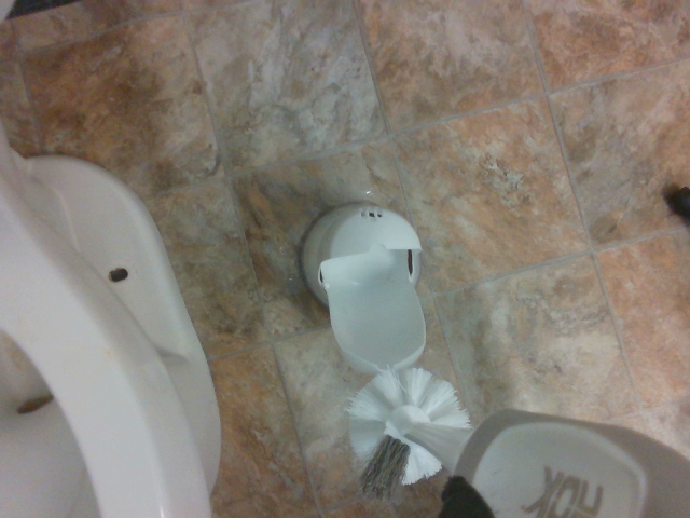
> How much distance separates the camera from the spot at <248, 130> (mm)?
Close to 756mm.
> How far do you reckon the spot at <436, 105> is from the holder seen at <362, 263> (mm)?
Best guess: 236mm.
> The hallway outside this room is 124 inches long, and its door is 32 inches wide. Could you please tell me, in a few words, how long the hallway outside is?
124 inches long
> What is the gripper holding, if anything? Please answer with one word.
Brush
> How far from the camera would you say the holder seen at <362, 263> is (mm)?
649mm or so.
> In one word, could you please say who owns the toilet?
Unknown
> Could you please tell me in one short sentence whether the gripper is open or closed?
The gripper appears to be closed on something.
